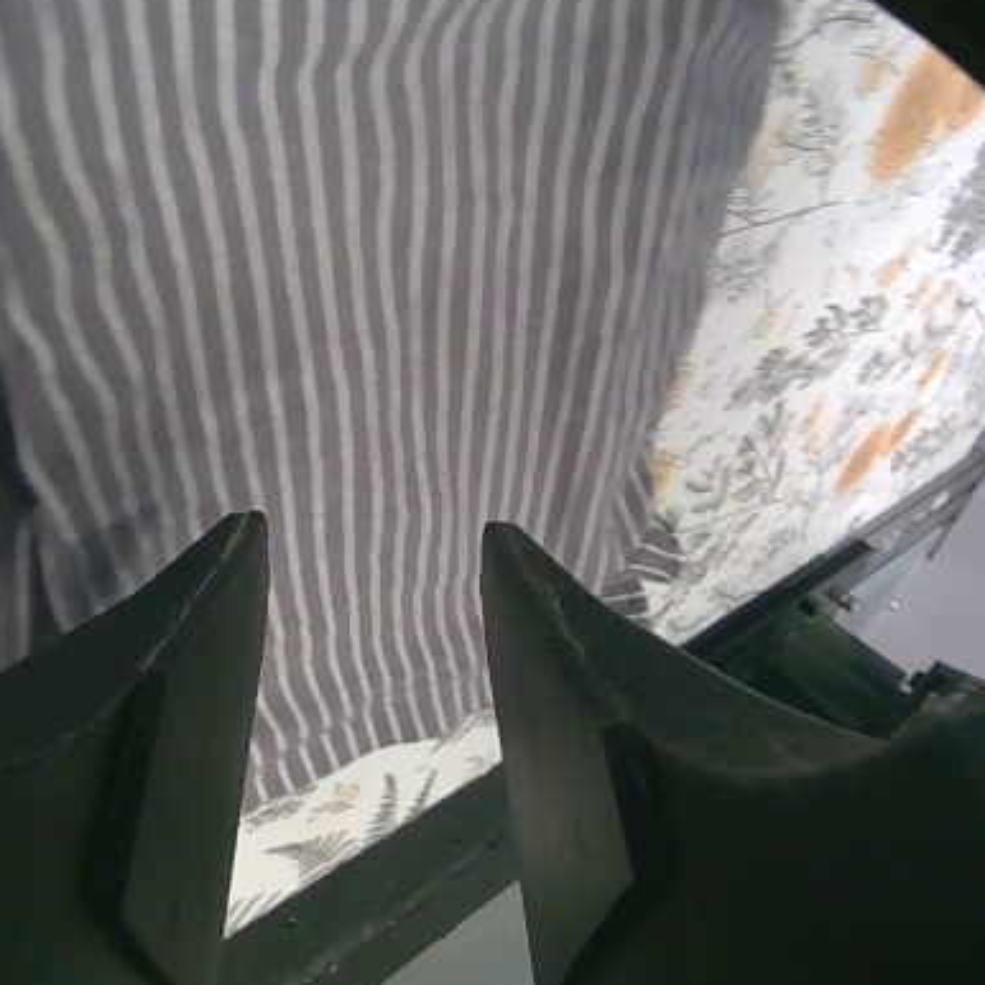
1. Distance from the end of the fingers to the striped cloth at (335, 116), please.
A) 1 centimetre
B) 3 centimetres
C) 6 centimetres
D) 2 centimetres
C
